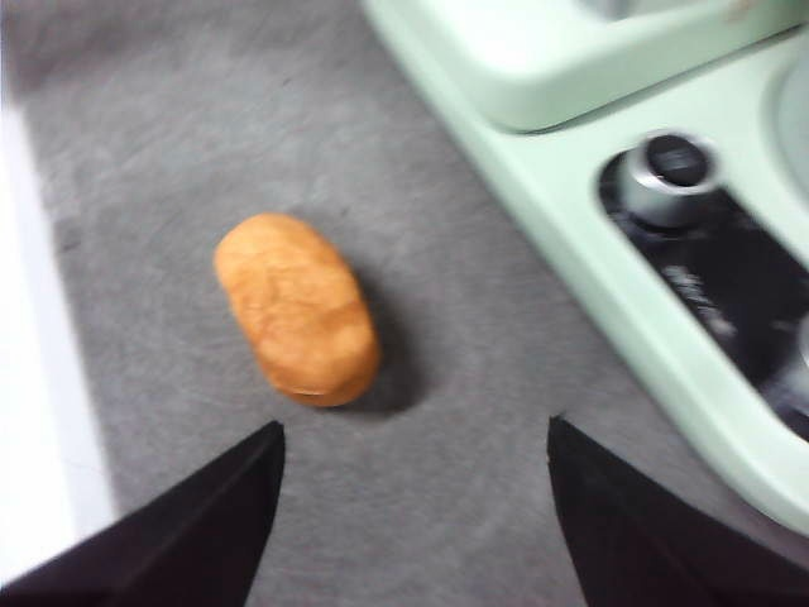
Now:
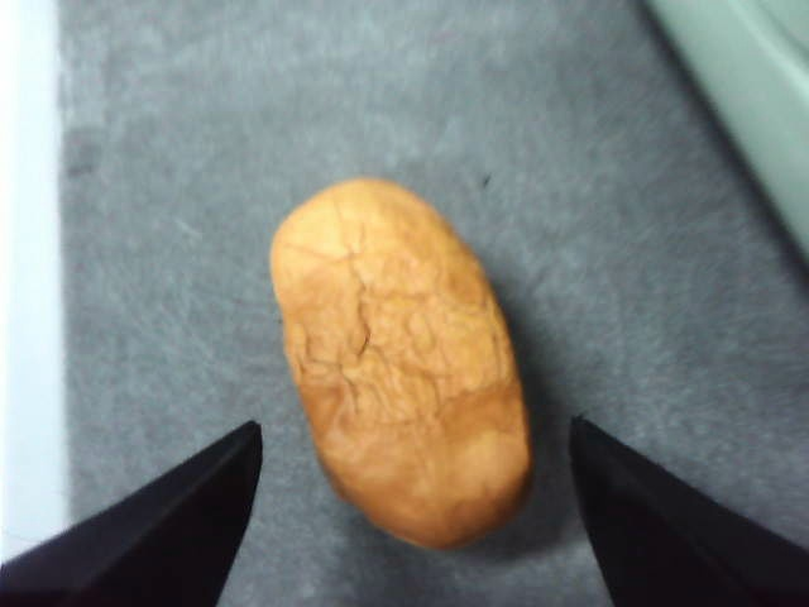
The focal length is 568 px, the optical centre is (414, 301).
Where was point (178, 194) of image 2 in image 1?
[143, 250]
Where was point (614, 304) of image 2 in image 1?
[429, 268]
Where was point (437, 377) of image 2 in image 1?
[317, 304]
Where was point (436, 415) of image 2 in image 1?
[319, 322]
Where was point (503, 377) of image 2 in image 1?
[353, 300]
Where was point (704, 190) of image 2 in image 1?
[473, 197]
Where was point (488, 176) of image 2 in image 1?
[346, 208]
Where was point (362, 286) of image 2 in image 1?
[269, 267]
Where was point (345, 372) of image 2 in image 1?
[266, 310]
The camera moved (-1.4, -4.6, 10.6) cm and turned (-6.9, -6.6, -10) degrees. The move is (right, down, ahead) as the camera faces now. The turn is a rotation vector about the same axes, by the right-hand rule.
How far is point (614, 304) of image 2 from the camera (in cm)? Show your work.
In image 1: (429, 268)
Lens distortion: small
With the camera's turn undone = (429, 268) rotated by (6.9, 6.6, 10) degrees = (507, 207)
Shift in x = 507 - 614 = -107 px
Pixels from centre = 507 - 414 = 93 px
Depth = (focal length * move right - pixels from centre * move ahead) / shift = (568 * (-1.4) - 93 * 10.6) / (-107) = (-795.2 - 985.8) / (-107) = -1781 / (-107) = 16.6 cm
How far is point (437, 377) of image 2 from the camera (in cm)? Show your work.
In image 1: (317, 304)
Lens distortion: small
With the camera's turn undone = (317, 304) rotated by (6.9, 6.6, 10) degrees = (389, 225)
Shift in y = 225 - 377 = -152 px
Pixels from centre = 225 - 301 = -76 px
Depth = (focal length * move down - pixels from centre * move ahead) / shift = (568 * (-4.6) - (-76) * 10.6) / (-152) = (-2612.8 - (-805.6)) / (-152) = -1807.2 / (-152) = 11.9 cm
